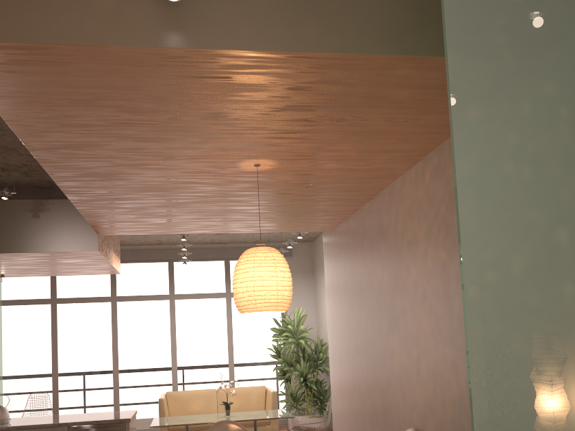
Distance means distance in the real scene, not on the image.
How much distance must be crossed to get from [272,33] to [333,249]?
4428 mm

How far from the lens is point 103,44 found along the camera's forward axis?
8.41 feet

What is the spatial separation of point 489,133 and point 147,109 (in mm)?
2096

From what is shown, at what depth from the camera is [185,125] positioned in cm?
348

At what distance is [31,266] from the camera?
742cm

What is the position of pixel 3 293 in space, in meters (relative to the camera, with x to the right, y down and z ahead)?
(-4.92, 1.34, 10.41)

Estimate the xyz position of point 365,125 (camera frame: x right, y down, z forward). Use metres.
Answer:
(0.46, -0.52, 3.62)

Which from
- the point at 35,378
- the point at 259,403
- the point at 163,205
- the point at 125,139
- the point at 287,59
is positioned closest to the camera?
the point at 287,59

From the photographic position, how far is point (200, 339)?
10.8m

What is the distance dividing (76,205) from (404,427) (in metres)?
3.29

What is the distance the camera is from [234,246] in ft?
36.9

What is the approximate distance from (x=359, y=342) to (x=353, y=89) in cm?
335

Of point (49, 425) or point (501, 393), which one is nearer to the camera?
point (501, 393)

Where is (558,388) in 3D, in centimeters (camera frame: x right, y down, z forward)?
(68, 43, 147)

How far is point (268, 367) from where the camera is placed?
10864 mm

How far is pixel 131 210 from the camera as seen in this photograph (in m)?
5.47

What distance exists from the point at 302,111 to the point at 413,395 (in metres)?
2.37

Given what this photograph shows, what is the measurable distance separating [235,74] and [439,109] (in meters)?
1.21

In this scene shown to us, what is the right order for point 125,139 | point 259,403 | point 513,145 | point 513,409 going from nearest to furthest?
point 513,409
point 513,145
point 125,139
point 259,403

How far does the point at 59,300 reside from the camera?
414 inches

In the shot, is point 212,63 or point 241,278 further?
point 241,278

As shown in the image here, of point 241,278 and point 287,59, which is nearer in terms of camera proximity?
point 287,59

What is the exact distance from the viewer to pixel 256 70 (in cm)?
285
